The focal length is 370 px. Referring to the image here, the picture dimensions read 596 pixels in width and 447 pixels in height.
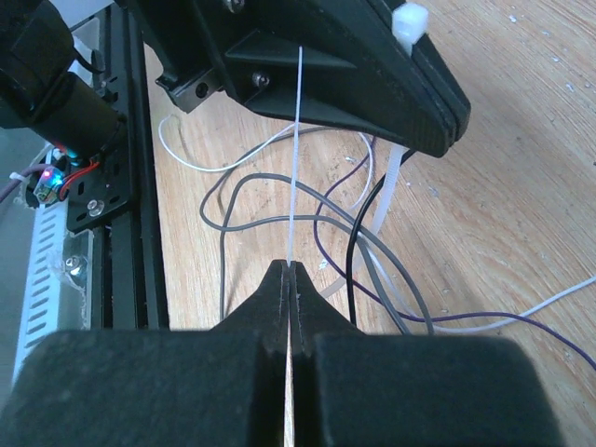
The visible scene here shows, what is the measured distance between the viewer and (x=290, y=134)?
0.955 feet

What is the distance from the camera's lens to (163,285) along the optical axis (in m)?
0.267

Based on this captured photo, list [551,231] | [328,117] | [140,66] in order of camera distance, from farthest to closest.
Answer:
[140,66], [551,231], [328,117]

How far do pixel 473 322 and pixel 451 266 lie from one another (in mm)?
32

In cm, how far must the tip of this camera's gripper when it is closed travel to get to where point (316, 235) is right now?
9.3

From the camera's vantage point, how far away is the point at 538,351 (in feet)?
0.556

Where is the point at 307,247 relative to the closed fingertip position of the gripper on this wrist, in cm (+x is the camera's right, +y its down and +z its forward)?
(1.0, -0.4, 8.9)

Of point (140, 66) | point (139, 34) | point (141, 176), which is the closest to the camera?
point (141, 176)

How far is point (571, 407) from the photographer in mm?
154

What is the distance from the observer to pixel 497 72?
9.87 inches

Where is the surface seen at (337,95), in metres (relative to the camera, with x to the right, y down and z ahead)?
(0.012, -0.043, 0.121)

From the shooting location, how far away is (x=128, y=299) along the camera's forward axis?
266 millimetres

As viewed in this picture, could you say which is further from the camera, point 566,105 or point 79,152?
point 79,152

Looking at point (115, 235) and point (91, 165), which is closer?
point (115, 235)

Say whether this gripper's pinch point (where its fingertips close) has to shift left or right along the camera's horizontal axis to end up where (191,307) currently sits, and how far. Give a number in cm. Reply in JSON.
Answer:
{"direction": "left", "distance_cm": 6.8}

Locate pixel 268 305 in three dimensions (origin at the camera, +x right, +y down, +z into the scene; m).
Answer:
(-0.008, 0.021, 0.094)

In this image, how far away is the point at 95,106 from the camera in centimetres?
33.0

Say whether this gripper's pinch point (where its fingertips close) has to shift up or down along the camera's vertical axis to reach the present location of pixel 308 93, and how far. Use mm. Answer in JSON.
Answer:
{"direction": "up", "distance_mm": 65}

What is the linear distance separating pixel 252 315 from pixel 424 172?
181 mm

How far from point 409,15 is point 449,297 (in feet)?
0.480

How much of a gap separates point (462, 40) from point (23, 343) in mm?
411

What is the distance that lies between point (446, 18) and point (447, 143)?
246mm

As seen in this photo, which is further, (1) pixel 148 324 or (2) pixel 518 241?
(1) pixel 148 324

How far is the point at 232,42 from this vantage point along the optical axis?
0.124 meters

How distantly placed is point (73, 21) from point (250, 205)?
51.6 cm

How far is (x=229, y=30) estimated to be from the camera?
0.121 meters

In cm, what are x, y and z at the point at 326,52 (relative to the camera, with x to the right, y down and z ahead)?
(0.8, -5.2, 10.9)
